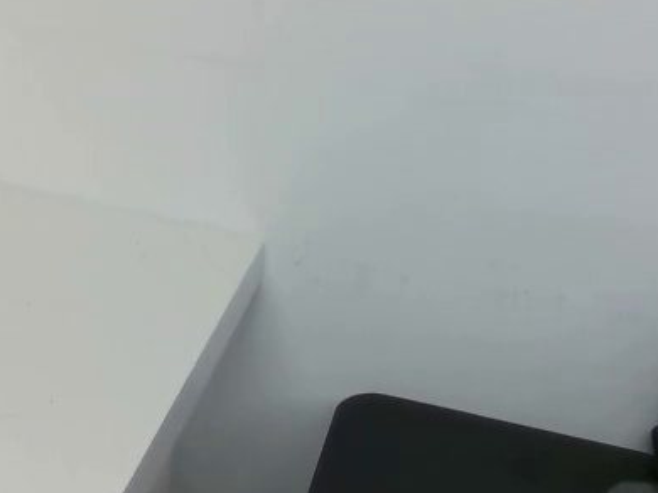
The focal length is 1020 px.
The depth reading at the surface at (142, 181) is 77.0cm.
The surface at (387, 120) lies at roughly 70.6cm from the camera.
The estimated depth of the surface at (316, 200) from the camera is 74.7cm.
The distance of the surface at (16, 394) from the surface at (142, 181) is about 24.2cm.
